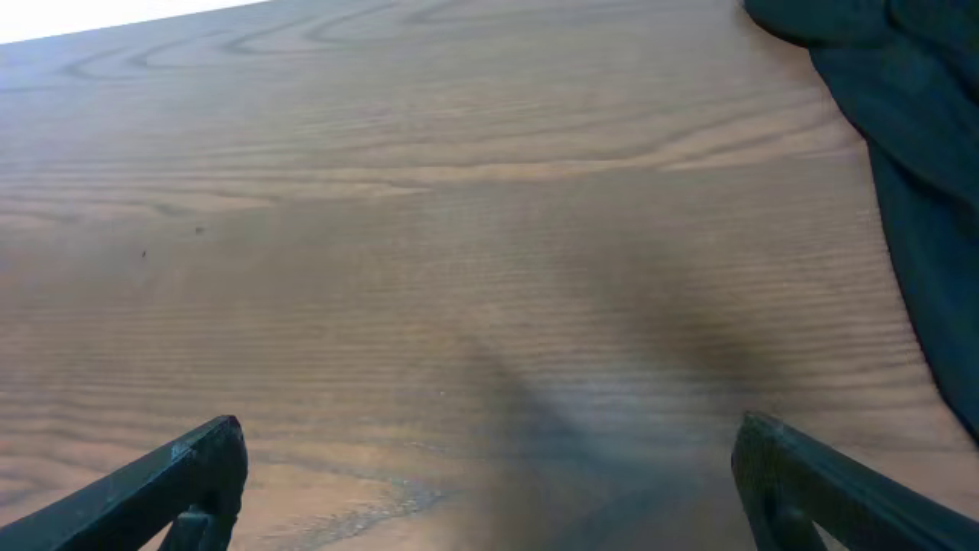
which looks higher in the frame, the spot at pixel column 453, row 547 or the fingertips the fingertips
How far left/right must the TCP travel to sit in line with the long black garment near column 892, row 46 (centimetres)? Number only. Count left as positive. -25.0
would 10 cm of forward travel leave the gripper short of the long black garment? yes
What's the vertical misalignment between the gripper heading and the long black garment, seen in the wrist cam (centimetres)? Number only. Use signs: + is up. 7.2
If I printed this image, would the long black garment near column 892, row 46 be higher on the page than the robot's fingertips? yes
